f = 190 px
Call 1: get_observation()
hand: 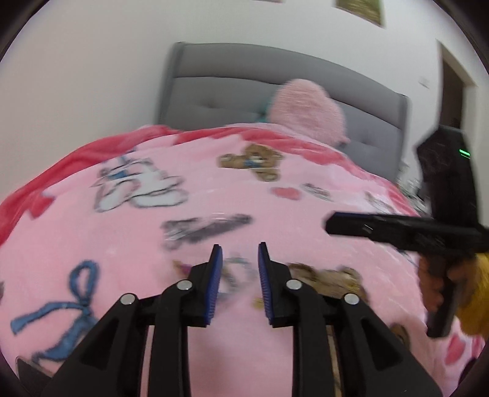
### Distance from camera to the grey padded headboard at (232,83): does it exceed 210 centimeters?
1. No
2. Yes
1

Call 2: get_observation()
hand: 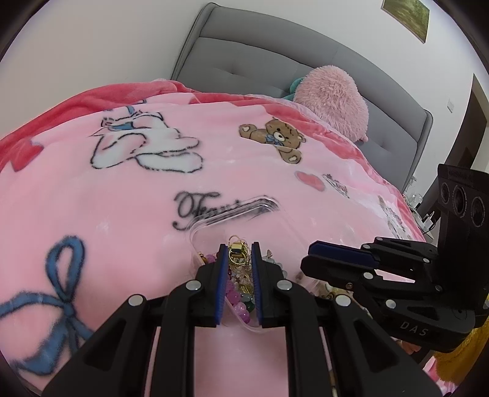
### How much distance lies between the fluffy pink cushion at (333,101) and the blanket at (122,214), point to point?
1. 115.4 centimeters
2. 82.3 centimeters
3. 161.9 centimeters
2

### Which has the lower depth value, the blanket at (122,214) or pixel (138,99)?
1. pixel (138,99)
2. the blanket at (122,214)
2

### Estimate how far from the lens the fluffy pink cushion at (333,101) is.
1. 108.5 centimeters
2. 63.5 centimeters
2

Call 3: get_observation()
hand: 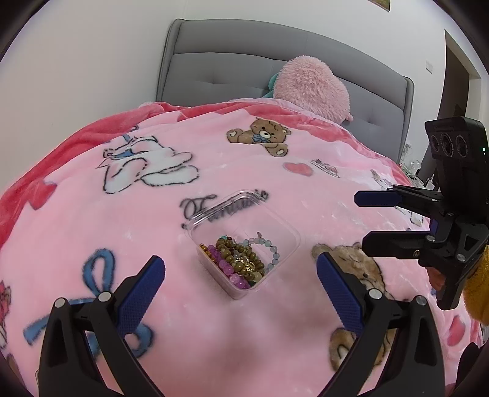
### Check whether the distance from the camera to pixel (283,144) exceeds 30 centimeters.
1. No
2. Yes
2

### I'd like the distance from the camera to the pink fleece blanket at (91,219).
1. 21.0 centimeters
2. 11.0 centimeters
1

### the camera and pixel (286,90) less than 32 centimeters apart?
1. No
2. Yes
1

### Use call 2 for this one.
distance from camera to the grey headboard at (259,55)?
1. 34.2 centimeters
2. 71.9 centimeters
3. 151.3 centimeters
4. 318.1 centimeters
2

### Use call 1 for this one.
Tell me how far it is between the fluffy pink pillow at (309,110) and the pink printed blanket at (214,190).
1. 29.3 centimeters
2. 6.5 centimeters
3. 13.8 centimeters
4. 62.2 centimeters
4

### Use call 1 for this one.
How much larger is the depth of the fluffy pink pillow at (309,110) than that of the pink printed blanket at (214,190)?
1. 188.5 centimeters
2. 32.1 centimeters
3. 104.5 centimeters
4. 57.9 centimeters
2

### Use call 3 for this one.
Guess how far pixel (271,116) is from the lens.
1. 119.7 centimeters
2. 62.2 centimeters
2

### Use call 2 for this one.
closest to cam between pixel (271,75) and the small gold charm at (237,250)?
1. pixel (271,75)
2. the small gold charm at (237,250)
2

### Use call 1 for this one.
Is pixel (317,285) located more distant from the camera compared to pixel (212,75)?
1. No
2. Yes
1

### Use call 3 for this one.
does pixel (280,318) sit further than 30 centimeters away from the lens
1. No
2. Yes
1

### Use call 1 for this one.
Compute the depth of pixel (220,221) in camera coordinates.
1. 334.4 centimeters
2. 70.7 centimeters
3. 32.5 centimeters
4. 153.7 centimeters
3

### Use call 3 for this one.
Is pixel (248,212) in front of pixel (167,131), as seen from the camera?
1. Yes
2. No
1

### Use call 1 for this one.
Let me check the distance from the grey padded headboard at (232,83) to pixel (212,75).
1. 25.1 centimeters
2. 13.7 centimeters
2

